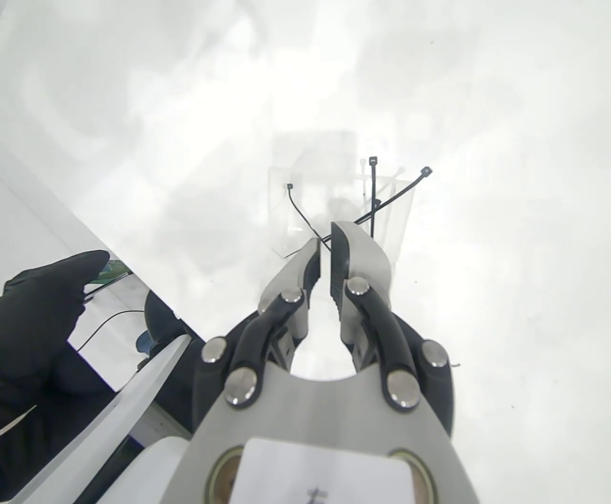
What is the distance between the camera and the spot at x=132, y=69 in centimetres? 16.7 centimeters
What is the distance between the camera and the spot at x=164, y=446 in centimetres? 23.0 centimeters
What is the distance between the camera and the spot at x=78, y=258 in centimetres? 72.9 centimeters
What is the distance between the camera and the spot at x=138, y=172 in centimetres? 19.1 centimeters
